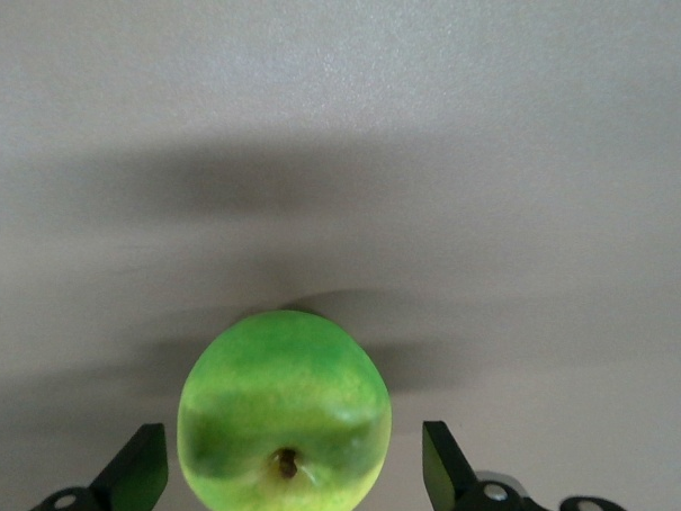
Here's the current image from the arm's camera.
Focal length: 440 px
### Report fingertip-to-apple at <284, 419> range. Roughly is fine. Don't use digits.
two centimetres

